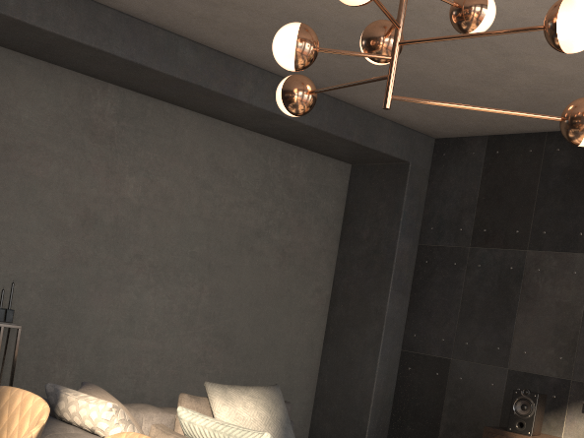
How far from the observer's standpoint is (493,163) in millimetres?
7960

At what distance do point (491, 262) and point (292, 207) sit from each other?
6.18 feet

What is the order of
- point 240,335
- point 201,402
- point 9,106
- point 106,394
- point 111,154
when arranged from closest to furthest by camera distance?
point 106,394, point 201,402, point 9,106, point 111,154, point 240,335

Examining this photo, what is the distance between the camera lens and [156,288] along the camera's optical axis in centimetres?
723

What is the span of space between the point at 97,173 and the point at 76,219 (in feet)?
1.33

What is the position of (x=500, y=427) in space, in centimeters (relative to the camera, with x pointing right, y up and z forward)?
(168, -168, 696)

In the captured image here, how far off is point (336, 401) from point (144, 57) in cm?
386

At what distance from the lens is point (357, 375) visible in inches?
323

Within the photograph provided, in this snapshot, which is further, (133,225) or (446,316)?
(446,316)

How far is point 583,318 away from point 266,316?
2765mm

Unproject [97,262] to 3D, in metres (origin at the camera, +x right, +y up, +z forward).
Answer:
(-1.54, -0.34, 6.84)

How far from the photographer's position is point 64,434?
323 centimetres

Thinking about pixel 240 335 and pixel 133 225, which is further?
pixel 240 335

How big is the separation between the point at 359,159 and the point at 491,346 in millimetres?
2196

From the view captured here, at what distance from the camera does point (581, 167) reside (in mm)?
7341

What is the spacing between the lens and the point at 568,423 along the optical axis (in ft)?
22.7

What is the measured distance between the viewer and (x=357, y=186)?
8.68m

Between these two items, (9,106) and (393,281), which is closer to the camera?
(9,106)

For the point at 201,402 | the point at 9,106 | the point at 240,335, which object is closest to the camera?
the point at 201,402

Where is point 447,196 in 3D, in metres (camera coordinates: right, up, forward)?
(1.44, 0.20, 8.25)

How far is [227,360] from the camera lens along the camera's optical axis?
777cm

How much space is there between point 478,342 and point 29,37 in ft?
14.6

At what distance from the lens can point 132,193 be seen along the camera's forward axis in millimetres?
7056
